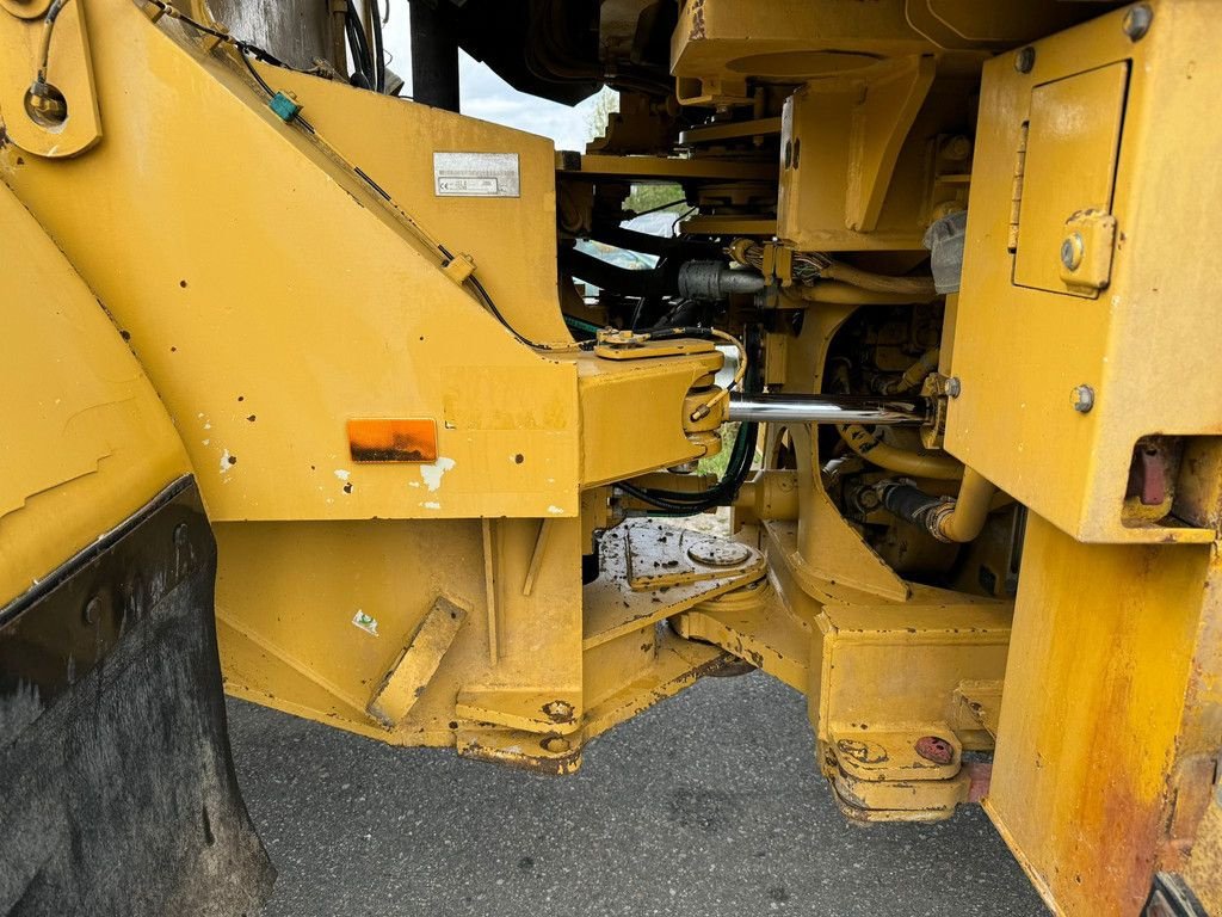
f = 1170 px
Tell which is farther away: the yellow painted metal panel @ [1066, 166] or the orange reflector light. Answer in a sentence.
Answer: Of the yellow painted metal panel @ [1066, 166] and the orange reflector light, the more distant from the viewpoint is the orange reflector light.
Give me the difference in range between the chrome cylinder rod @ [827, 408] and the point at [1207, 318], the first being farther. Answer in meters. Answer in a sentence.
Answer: Taking the point at [1207, 318] as the reference, the chrome cylinder rod @ [827, 408] is farther away by 0.81 m.
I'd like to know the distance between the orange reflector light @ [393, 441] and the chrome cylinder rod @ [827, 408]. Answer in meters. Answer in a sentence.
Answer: The straight-line distance between the orange reflector light @ [393, 441] and the chrome cylinder rod @ [827, 408] is 0.78 m.
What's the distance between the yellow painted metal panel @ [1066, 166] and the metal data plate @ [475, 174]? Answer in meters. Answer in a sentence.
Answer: Taking depth into account, the yellow painted metal panel @ [1066, 166] and the metal data plate @ [475, 174] are 0.86 m apart.
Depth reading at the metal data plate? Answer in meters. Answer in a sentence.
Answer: The range from the camera to the metal data plate is 1.76 m.
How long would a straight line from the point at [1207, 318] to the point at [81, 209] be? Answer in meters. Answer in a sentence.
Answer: The real-world distance between the point at [1207, 318] and the point at [81, 209] is approximately 1.33 m.
